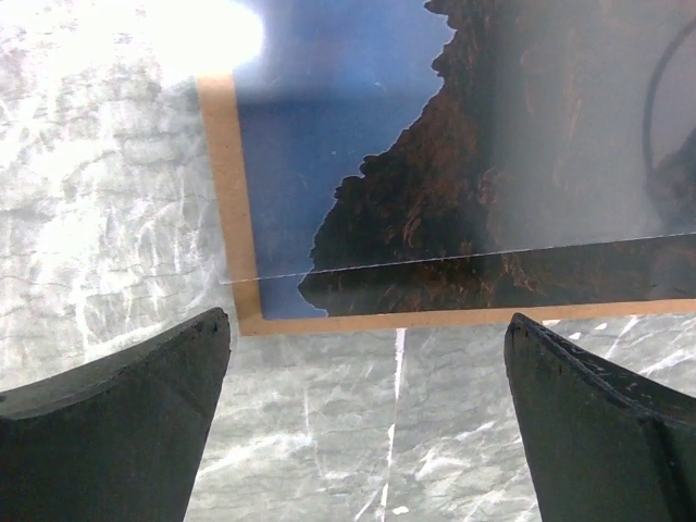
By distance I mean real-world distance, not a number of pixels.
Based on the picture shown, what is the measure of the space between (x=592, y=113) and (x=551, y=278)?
2.20 inches

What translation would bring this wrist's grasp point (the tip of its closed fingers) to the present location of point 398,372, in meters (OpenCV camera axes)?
(0.014, 0.025, 0.032)

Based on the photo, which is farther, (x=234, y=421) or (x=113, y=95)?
(x=234, y=421)

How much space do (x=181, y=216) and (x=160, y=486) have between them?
0.075 m

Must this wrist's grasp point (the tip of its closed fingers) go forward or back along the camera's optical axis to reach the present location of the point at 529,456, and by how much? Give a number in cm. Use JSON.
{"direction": "back", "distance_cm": 2.9}

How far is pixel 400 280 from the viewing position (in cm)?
15.5

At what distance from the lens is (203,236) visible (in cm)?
15.0

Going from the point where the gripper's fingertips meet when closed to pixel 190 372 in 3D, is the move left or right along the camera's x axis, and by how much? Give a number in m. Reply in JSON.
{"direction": "left", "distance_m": 0.046}

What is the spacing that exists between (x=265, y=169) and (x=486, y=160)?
0.211ft

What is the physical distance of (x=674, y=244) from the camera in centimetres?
15.2

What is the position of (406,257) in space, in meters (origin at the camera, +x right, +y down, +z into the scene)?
(0.019, -0.001, 0.151)

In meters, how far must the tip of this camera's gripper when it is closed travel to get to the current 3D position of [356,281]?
0.013

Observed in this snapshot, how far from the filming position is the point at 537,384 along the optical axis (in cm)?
11.2

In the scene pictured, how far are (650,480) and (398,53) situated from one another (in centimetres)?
10.8

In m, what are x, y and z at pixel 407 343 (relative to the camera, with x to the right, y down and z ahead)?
(0.023, 0.031, 0.175)

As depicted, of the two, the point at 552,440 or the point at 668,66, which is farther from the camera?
the point at 668,66

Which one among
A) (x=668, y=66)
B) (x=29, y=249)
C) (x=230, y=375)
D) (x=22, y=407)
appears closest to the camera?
(x=22, y=407)

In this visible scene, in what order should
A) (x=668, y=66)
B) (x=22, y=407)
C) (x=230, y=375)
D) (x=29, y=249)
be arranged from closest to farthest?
(x=22, y=407), (x=668, y=66), (x=29, y=249), (x=230, y=375)

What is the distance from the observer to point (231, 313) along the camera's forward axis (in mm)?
165

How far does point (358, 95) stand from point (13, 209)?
0.105 meters

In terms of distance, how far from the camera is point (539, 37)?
0.394 ft

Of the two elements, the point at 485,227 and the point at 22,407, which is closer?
the point at 22,407

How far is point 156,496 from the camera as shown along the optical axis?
0.105 metres

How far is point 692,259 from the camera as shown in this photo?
0.156m

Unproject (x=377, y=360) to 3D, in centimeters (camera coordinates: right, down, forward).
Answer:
(1.2, 3.8, 17.8)

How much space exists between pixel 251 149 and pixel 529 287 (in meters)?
0.101

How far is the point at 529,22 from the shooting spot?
0.118 meters
